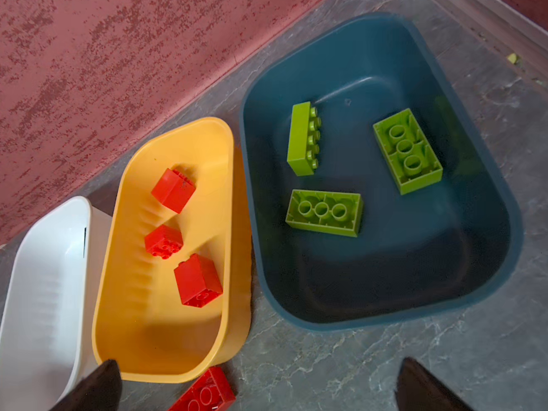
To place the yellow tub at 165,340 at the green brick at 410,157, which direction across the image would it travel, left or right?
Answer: right
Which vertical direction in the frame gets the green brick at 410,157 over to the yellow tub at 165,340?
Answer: down
